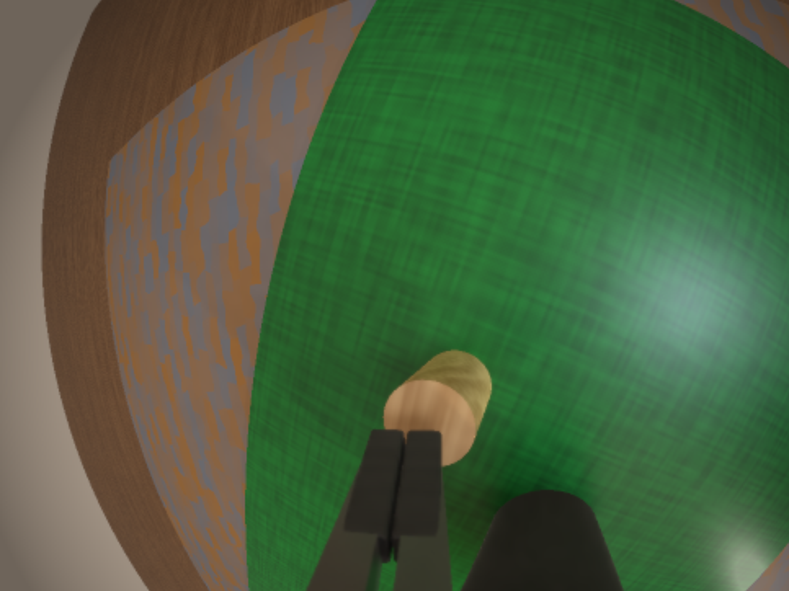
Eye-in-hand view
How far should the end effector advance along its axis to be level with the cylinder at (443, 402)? Estimated 1.1 centimeters.
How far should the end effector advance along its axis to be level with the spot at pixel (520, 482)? Estimated 3.9 centimeters.
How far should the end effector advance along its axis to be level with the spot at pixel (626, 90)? Estimated 5.3 centimeters.
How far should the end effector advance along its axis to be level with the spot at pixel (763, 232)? Estimated 2.9 centimeters.
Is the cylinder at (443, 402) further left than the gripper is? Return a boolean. False
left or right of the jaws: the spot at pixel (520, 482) Confirmed: right.
